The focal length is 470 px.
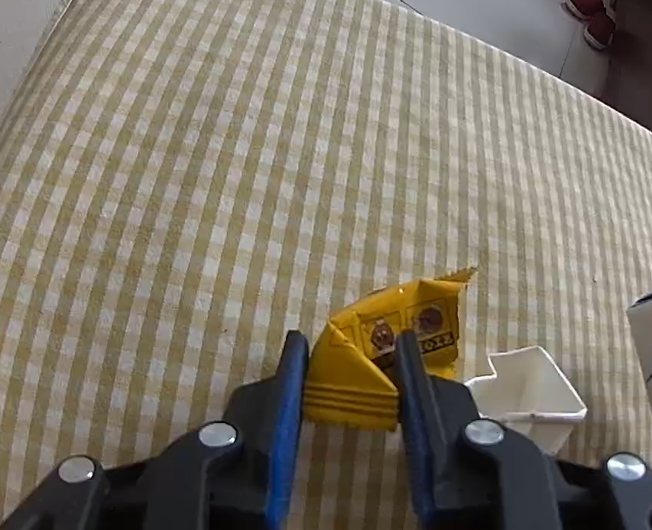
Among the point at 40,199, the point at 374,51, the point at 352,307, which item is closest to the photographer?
the point at 352,307

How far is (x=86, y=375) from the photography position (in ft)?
0.44

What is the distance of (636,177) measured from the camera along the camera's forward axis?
255mm

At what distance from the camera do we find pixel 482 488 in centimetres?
6.8

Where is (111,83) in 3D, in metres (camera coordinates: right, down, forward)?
(-0.088, -0.071, 0.167)

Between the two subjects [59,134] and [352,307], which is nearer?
[352,307]

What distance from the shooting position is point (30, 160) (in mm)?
147

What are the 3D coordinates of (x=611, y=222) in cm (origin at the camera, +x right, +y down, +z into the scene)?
(16.1, -2.2, 23.0)

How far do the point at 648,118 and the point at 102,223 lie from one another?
3.320ft

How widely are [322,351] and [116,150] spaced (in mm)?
110

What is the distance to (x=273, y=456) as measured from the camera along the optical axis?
0.08 metres

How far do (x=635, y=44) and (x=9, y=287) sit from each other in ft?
4.85

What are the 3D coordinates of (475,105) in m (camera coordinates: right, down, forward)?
(0.077, -0.082, 0.226)

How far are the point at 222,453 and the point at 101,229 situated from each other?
4.14 inches

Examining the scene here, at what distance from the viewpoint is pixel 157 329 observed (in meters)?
0.14

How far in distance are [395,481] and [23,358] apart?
0.430 feet

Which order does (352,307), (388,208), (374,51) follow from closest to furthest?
(352,307) → (388,208) → (374,51)

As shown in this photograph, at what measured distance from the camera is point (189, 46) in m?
0.18

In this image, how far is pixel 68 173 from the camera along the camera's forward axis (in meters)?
0.15

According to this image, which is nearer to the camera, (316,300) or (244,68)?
(316,300)

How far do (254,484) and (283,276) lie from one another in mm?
98

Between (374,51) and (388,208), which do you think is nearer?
(388,208)

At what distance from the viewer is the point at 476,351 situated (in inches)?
7.02
